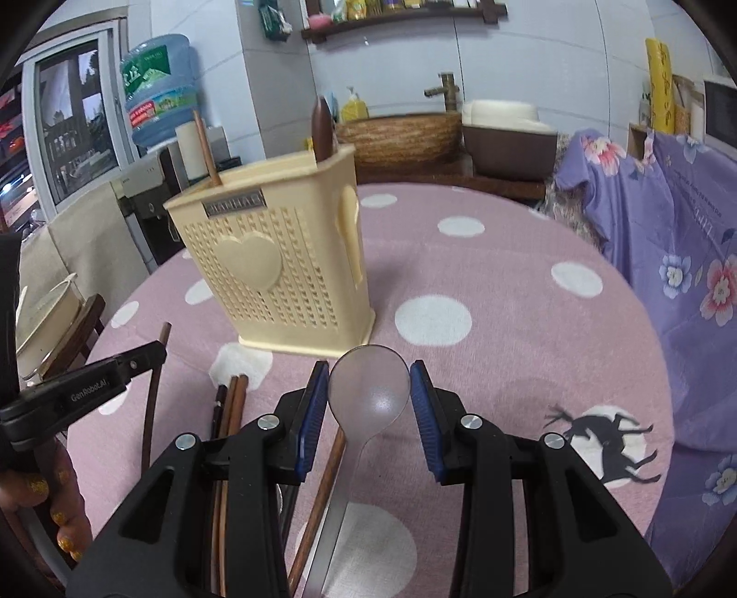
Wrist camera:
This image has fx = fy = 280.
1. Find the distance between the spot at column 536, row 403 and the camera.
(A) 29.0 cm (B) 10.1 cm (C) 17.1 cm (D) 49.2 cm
C
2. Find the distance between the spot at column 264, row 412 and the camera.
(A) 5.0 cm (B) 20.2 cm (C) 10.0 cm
B
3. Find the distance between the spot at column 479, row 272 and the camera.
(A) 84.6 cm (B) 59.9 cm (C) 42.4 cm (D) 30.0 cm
D
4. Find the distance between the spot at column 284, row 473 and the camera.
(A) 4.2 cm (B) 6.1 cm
B
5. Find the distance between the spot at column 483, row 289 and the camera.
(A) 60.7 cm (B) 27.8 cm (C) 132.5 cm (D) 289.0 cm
B
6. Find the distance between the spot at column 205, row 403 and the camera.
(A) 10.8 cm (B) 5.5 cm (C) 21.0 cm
C
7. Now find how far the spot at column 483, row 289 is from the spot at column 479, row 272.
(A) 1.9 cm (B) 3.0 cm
B
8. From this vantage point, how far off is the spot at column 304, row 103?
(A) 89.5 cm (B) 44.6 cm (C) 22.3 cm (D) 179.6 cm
A
